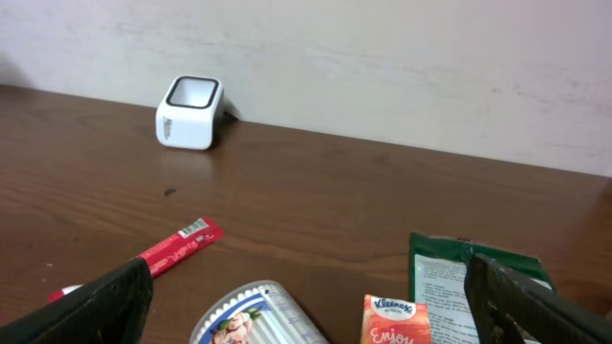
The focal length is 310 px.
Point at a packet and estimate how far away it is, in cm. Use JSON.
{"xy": [396, 320], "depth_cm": 23.8}
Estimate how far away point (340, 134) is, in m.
0.622
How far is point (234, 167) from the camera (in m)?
0.472
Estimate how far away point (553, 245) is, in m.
0.398
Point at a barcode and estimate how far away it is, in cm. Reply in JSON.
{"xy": [201, 225], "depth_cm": 34.1}
